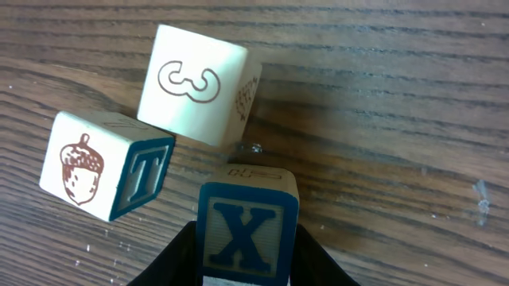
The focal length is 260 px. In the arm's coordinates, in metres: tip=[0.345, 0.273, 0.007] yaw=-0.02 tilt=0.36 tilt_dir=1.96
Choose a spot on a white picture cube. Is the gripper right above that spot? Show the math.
White picture cube: pixel (248, 205)
Where the gripper would land: (251, 236)
Gap right in the picture: about 0.003 m
Gap up in the picture: about 0.019 m
Picture right, in the arm's axes = (cos(yaw), sin(yaw)) = (cos(-0.02), sin(-0.02)) = (1.000, -0.020)
Picture up, in the arm's axes = (-sin(yaw), cos(yaw)) = (0.020, 1.000)
Move = gap right * picture right + gap up * picture up = 0.003 * (1.000, -0.020) + 0.019 * (0.020, 1.000) = (0.003, 0.019) m
New position = tip + move = (0.345, 0.273) + (0.003, 0.019) = (0.348, 0.292) m
Distance to move = sqrt(0.003^2 + 0.019^2) = 0.019 m
Lined up (within 0.02 m)? 0.019 < 0.02, so yes
